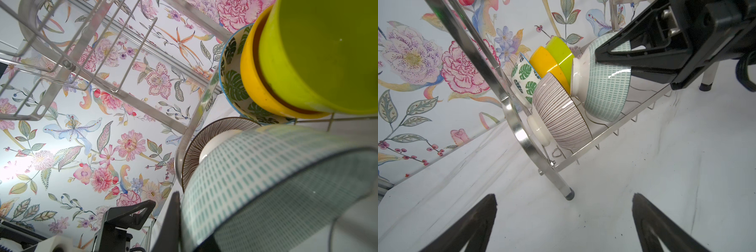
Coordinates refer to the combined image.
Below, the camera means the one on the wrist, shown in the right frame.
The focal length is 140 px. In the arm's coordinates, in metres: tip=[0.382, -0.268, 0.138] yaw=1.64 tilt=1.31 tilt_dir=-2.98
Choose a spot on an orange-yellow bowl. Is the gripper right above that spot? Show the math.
Orange-yellow bowl: pixel (545, 63)
Spot straight below the gripper: (598, 243)
Offset right in the image ~ -0.027 m
Offset up in the image ~ 0.219 m
Image right, in the arm's axes = (cos(yaw), sin(yaw)) = (cos(1.64), sin(1.64)) = (-0.069, 0.998)
Image up, in the arm's axes = (-sin(yaw), cos(yaw)) = (-0.998, -0.069)
Move = offset right * image right + offset up * image up = -0.027 * (-0.069, 0.998) + 0.219 * (-0.998, -0.069) = (-0.217, -0.042) m
Goal = tip + move = (0.382, -0.268) + (-0.217, -0.042) = (0.165, -0.310) m
Length of the move = sqrt((-0.217)**2 + (-0.042)**2) = 0.221 m
Lined up (within 0.02 m)? 0.221 >= 0.02, so no
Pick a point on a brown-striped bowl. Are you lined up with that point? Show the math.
Brown-striped bowl: pixel (559, 115)
Spot straight below the gripper: (598, 243)
Offset right in the image ~ -0.004 m
Offset up in the image ~ 0.088 m
Image right, in the arm's axes = (cos(yaw), sin(yaw)) = (cos(1.64), sin(1.64)) = (-0.069, 0.998)
Image up, in the arm's axes = (-sin(yaw), cos(yaw)) = (-0.998, -0.069)
Move = offset right * image right + offset up * image up = -0.004 * (-0.069, 0.998) + 0.088 * (-0.998, -0.069) = (-0.088, -0.010) m
Goal = tip + move = (0.382, -0.268) + (-0.088, -0.010) = (0.294, -0.278) m
Length of the move = sqrt((-0.088)**2 + (-0.010)**2) = 0.089 m
Lined up (within 0.02 m)? 0.089 >= 0.02, so no
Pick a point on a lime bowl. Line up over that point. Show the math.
Lime bowl: pixel (561, 52)
Spot straight below the gripper: (598, 243)
Offset right in the image ~ 0.005 m, after correcting for the viewing angle (in raw pixels, the point is left of the landing spot)
Offset up in the image ~ 0.234 m
Image right, in the arm's axes = (cos(yaw), sin(yaw)) = (cos(1.64), sin(1.64)) = (-0.069, 0.998)
Image up, in the arm's axes = (-sin(yaw), cos(yaw)) = (-0.998, -0.069)
Move = offset right * image right + offset up * image up = 0.005 * (-0.069, 0.998) + 0.234 * (-0.998, -0.069) = (-0.234, -0.011) m
Goal = tip + move = (0.382, -0.268) + (-0.234, -0.011) = (0.148, -0.279) m
Length of the move = sqrt((-0.234)**2 + (-0.011)**2) = 0.234 m
Lined up already (within 0.02 m)? 0.234 >= 0.02, so no
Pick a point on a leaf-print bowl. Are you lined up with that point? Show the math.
Leaf-print bowl: pixel (524, 80)
Spot straight below the gripper: (598, 243)
Offset right in the image ~ -0.067 m
Offset up in the image ~ 0.195 m
Image right, in the arm's axes = (cos(yaw), sin(yaw)) = (cos(1.64), sin(1.64)) = (-0.069, 0.998)
Image up, in the arm's axes = (-sin(yaw), cos(yaw)) = (-0.998, -0.069)
Move = offset right * image right + offset up * image up = -0.067 * (-0.069, 0.998) + 0.195 * (-0.998, -0.069) = (-0.190, -0.080) m
Goal = tip + move = (0.382, -0.268) + (-0.190, -0.080) = (0.192, -0.348) m
Length of the move = sqrt((-0.190)**2 + (-0.080)**2) = 0.206 m
Lined up (within 0.02 m)? 0.206 >= 0.02, so no
